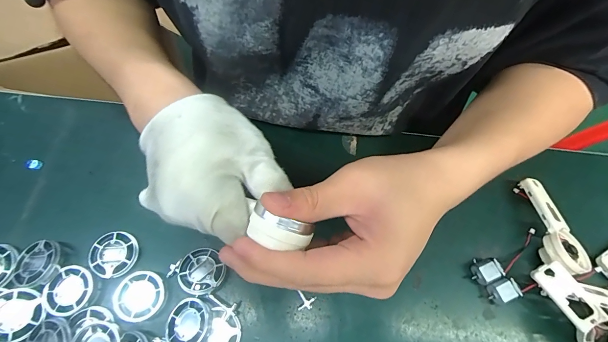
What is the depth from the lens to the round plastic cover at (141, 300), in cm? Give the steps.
Opposite edges: (112, 296), (165, 296)
True span parallel to the image plane ≈ 4.4 cm
Apparent span = 165 - 112 = 53 px
Focal length ≈ 310 px
Depth = focal length × true span / apparent span = 310 × 4.4 / 53 = 25.7 cm
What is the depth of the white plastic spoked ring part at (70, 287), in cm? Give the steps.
Opposite edges: (42, 291), (92, 290)
True span parallel to the image plane ≈ 4.2 cm
Apparent span = √((92 - 42)² + (291 - 290)²) = 50 px
Depth = focal length × true span / apparent span = 310 × 4.2 / 50 = 26.0 cm
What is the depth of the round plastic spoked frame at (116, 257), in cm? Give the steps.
Opposite edges: (88, 254), (138, 254)
True span parallel to the image plane ≈ 4.4 cm
Apparent span = 138 - 88 = 50 px
Depth = focal length × true span / apparent span = 310 × 4.4 / 50 = 27.3 cm
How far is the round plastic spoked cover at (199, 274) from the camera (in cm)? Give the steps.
Opposite edges: (178, 270), (226, 270)
True span parallel to the image plane ≈ 4.1 cm
Apparent span = 226 - 178 = 48 px
Depth = focal length × true span / apparent span = 310 × 4.1 / 48 = 26.5 cm
